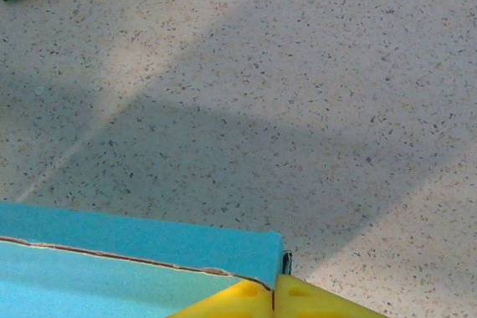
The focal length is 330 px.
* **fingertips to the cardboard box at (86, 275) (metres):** 0.069
